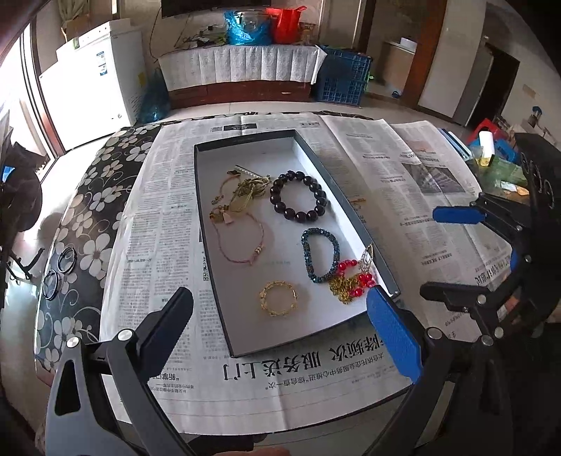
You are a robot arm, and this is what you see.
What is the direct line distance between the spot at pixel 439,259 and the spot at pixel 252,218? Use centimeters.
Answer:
28.0 cm
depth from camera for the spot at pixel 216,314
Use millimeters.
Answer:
203 mm
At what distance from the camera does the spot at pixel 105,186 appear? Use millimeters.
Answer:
299 mm
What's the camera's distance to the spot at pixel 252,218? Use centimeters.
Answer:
27.1 cm
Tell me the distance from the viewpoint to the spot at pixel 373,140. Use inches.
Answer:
16.7 in
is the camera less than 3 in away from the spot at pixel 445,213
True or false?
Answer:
false
